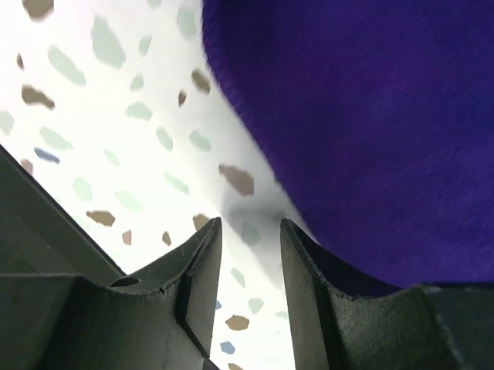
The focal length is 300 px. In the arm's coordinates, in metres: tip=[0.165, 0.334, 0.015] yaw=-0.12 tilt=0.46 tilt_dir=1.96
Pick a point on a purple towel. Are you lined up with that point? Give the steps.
Purple towel: pixel (363, 96)
Where the gripper would land: (254, 217)
Offset right in the image ~ 0.044 m
Offset up in the image ~ 0.064 m
Image right, in the arm's axes = (cos(yaw), sin(yaw)) = (cos(-0.12), sin(-0.12)) = (0.993, -0.120)
Image up, in the arm's axes = (-sin(yaw), cos(yaw)) = (0.120, 0.993)
Move = offset right * image right + offset up * image up = 0.044 * (0.993, -0.120) + 0.064 * (0.120, 0.993) = (0.051, 0.058) m
Goal = tip + move = (0.165, 0.334) + (0.051, 0.058) = (0.216, 0.392) m
Distance to move = sqrt(0.051**2 + 0.058**2) = 0.077 m
Lined up (within 0.02 m)? 0.077 >= 0.02, so no
